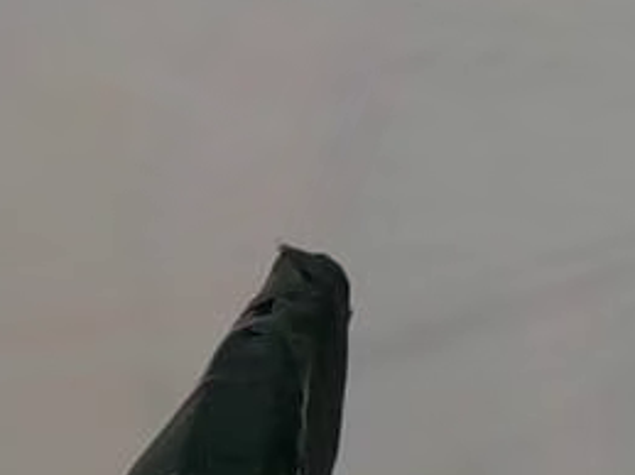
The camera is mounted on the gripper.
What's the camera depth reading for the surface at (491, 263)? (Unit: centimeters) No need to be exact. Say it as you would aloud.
thirty-eight centimetres

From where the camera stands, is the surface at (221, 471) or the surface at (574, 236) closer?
the surface at (221, 471)

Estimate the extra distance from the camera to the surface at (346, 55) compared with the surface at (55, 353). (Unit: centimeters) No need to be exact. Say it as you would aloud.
thirteen centimetres

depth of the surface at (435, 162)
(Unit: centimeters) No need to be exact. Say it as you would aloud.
forty-three centimetres

